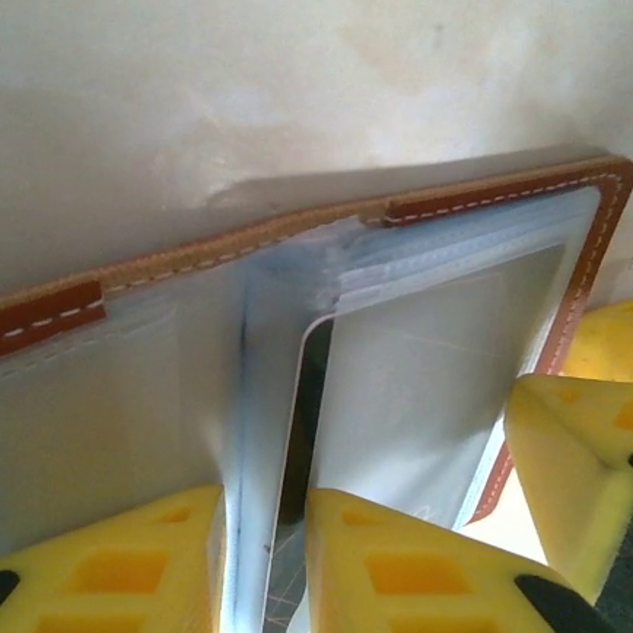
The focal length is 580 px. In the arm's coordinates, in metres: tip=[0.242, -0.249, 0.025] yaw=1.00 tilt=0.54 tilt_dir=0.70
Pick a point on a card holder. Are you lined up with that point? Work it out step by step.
Card holder: pixel (127, 384)
Spot straight below the gripper: (266, 514)
Gap right in the image ≈ -0.016 m
Gap up in the image ≈ 0.031 m
Image right, in the arm's axes = (cos(yaw), sin(yaw)) = (cos(1.00), sin(1.00)) = (0.540, 0.841)
Image up, in the arm's axes = (-sin(yaw), cos(yaw)) = (-0.841, 0.540)
Move = gap right · image right + gap up · image up = -0.016 · (0.540, 0.841) + 0.031 · (-0.841, 0.540) = (-0.035, 0.003) m
Goal = tip + move = (0.242, -0.249) + (-0.035, 0.003) = (0.207, -0.246) m
Distance to move = √((-0.035)² + 0.003²) = 0.035 m
Lined up (within 0.02 m)? 0.035 ≥ 0.02, so no
